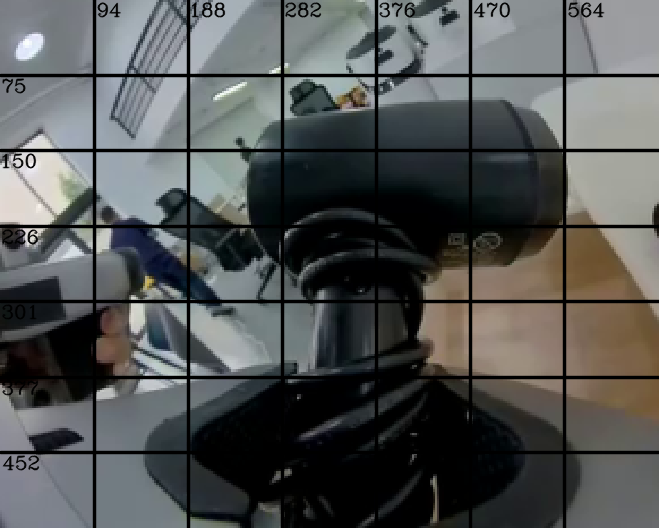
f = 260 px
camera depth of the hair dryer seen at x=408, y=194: 0.3 ft
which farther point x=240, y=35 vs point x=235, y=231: point x=240, y=35
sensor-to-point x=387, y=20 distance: 6.5 ft
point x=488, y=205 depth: 0.3 ft
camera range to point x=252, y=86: 14.7 ft
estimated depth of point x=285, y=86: 14.7 ft
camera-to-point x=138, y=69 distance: 10.6 ft
